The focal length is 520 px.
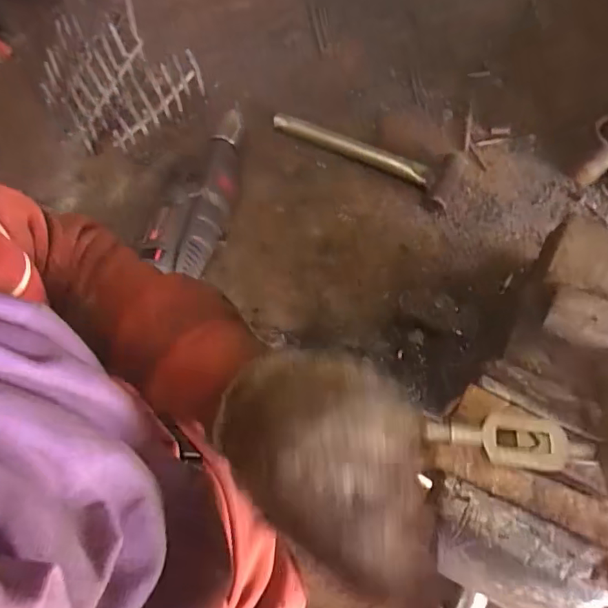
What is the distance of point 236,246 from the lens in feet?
2.018

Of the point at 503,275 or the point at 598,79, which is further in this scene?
the point at 598,79

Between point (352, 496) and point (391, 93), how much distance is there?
56.2 centimetres

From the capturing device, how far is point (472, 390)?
36.6 cm

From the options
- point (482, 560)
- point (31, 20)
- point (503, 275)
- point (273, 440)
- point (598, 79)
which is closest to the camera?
point (273, 440)

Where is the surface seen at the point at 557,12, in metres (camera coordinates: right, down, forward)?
(0.344, -0.396, 0.699)

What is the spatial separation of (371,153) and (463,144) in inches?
4.70

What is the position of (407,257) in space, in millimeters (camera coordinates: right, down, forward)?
(124, -57, 624)

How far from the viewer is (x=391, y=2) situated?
2.358ft

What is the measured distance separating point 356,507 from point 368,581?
1.36 inches

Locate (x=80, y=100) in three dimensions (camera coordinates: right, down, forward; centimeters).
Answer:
(-27.0, -24.6, 61.1)

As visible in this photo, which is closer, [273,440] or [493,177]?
[273,440]

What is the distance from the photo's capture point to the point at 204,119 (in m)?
0.642

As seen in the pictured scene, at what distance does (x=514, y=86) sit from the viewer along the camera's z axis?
0.684 meters

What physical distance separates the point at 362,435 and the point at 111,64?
0.567 meters

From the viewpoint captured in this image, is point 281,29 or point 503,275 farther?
point 281,29

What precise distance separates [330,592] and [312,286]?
3.094 feet

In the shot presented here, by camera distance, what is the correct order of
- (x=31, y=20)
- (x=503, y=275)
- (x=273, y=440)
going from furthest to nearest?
1. (x=31, y=20)
2. (x=503, y=275)
3. (x=273, y=440)

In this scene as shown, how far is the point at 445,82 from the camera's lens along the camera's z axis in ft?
2.301

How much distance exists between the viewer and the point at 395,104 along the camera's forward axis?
662 millimetres

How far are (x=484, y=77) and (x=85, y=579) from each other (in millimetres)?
710

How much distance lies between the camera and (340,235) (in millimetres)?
629

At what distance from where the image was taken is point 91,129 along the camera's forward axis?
0.627m
